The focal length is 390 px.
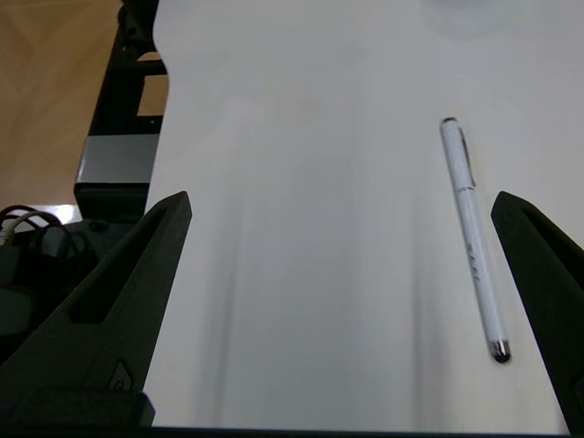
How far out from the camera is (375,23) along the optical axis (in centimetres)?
30.0

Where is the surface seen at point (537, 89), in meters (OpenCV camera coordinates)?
(0.164, -0.087, 0.256)

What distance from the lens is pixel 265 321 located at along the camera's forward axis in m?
0.23

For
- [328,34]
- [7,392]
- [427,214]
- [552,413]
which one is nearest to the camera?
[7,392]

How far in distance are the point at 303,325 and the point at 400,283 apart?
0.06 m

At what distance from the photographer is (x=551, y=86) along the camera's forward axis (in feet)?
0.83

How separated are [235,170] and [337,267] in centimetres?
9.9

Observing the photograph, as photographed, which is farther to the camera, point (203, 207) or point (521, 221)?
point (203, 207)

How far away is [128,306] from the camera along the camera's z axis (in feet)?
0.27

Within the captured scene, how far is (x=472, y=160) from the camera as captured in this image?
246 millimetres

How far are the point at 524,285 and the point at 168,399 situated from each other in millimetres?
203

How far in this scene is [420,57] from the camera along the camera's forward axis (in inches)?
11.09

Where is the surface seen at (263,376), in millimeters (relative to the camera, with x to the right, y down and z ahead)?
(-16, 90, 224)

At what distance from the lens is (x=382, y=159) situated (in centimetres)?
25.9

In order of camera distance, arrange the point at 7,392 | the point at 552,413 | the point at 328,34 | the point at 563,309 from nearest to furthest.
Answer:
the point at 7,392, the point at 563,309, the point at 552,413, the point at 328,34

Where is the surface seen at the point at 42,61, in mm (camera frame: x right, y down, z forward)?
(-983, -623, 1575)

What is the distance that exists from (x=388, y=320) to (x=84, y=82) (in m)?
1.62

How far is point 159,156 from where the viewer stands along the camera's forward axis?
0.952ft

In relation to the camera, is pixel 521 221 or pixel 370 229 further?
pixel 370 229

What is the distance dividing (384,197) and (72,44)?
69.45 inches

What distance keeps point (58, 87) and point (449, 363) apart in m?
1.72

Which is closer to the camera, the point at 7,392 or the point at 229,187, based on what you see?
the point at 7,392

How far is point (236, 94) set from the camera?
0.980 feet
